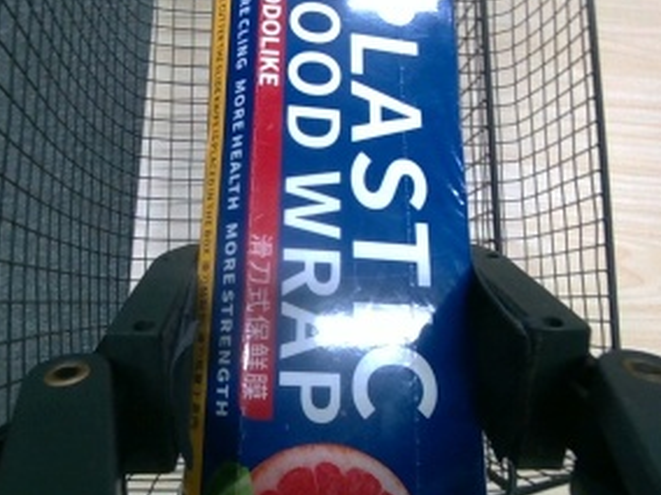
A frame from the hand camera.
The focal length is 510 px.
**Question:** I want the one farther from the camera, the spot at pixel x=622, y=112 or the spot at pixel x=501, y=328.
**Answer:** The spot at pixel x=622, y=112

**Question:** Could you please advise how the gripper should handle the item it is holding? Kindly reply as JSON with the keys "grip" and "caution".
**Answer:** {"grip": "Hold it across its narrow sides with gentle, even pressure", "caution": "Avoid squeezing hard enough to crush the packaging, and lift it clear of the wire mesh"}

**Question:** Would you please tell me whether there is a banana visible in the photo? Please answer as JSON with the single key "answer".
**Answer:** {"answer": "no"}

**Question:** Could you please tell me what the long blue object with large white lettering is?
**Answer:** A box of plastic food wrap

